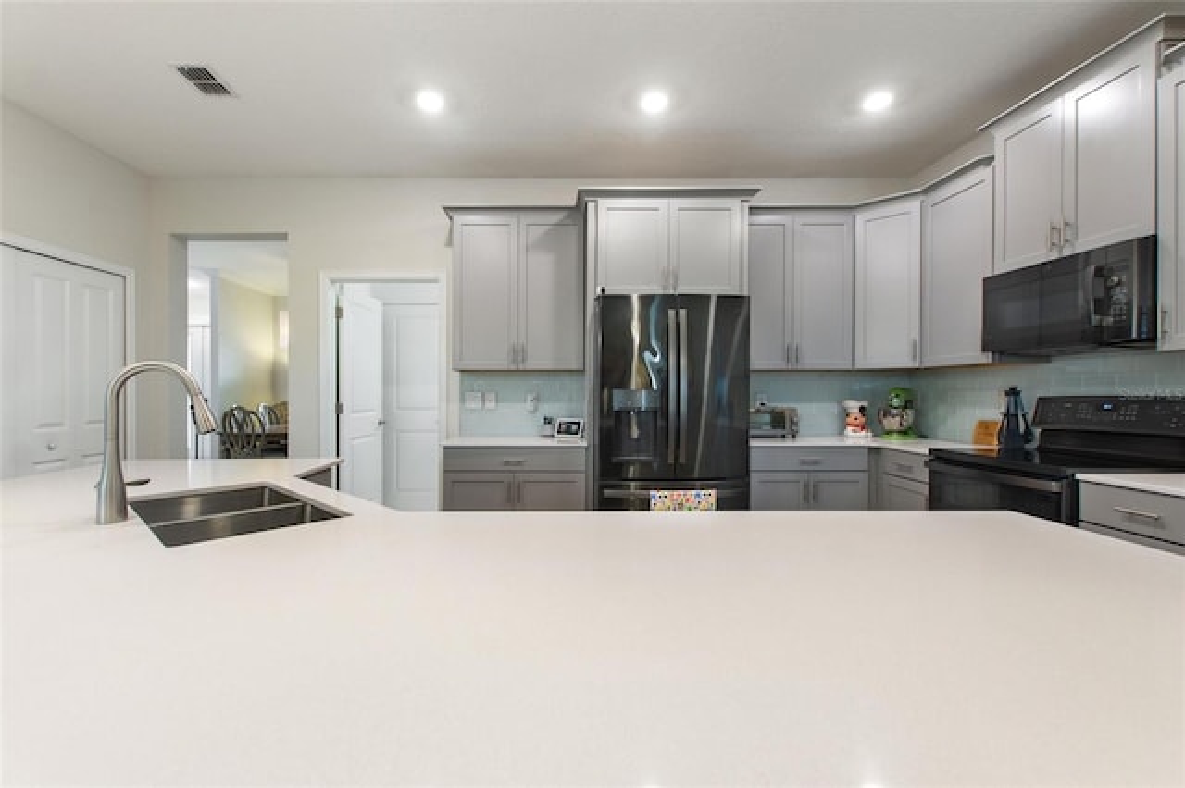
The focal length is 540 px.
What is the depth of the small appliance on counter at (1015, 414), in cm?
278.7
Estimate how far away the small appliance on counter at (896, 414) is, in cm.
362.5
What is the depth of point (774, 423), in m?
3.641
